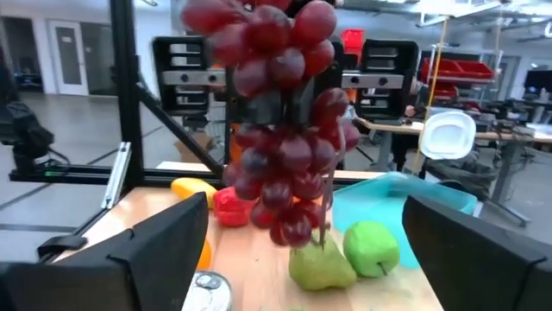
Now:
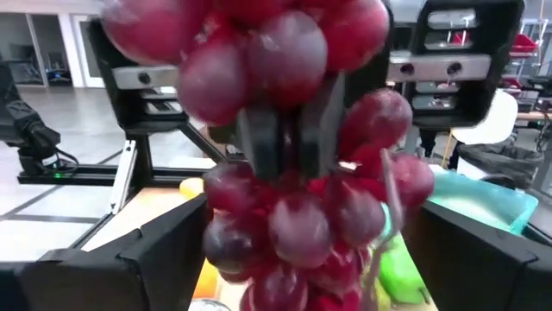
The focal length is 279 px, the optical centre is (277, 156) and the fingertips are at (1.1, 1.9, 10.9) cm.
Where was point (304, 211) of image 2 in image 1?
[297, 142]
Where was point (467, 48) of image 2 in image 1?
[392, 70]
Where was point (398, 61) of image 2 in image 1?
[348, 75]
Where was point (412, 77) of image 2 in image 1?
[358, 85]
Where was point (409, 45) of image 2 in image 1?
[356, 66]
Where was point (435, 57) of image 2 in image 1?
[372, 74]
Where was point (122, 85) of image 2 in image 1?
[169, 82]
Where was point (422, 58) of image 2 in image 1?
[364, 74]
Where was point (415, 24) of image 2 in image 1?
[360, 54]
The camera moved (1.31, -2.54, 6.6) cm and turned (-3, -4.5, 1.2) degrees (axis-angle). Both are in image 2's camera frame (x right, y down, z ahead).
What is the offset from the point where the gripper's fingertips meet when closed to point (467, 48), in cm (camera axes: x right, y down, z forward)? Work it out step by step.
In image 1: (392, 70)
Lens distortion: small
Corrected for the turn = (392, 70) rotated by (3, 4.5, -1.2) degrees = (419, 47)
Shift in x = 419 - 467 = -48 px
Pixels from centre = 419 - 277 = 142 px
Depth = (focal length × move right - pixels from centre × move ahead) / shift = (279 × 1.31 - 142 × 6.6) / (-48) = (365.49 - 937.2) / (-48) = -571.71 / (-48) = 11.9 cm
Right of the camera ≈ 8.3 cm
Down from the camera ≈ -4.7 cm
Offset = (right, down, depth) - fingertips = (8.3, -4.7, 11.9) - (1.1, 1.9, 10.9) = (7.2, -6.6, 1.0) cm
Between the fingers? no
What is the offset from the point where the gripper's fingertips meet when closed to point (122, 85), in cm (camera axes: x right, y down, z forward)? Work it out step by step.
In image 1: (169, 82)
Lens distortion: small
Corrected for the turn = (169, 82) rotated by (3, 4.5, -1.2) degrees = (190, 70)
Shift in x = 190 - 122 = 68 px
Pixels from centre = 190 - 277 = -87 px
Depth = (focal length × move right - pixels from centre × move ahead) / shift = (279 × 1.31 - (-87) × 6.6) / 68 = (365.49 - (-574.2)) / 68 = 939.69 / 68 = 13.8 cm
Right of the camera = (x - centre x) × depth / focal length = (122 - 277) × 13.8 / 279 = -7.7 cm
Down from the camera = (y - centre y) × depth / focal length = (85 - 156) × 13.8 / 279 = -3.5 cm
Offset = (right, down, depth) - fingertips = (-7.7, -3.5, 13.8) - (1.1, 1.9, 10.9) = (-8.8, -5.4, 2.9) cm
Between the fingers? no
